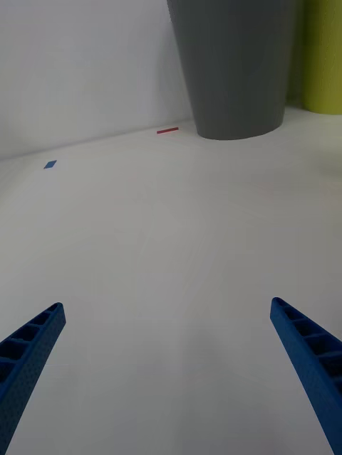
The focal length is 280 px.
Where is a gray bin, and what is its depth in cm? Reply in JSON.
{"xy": [235, 68], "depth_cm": 40.2}
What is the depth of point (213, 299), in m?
0.211
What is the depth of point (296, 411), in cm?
14.3
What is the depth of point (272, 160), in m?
0.381
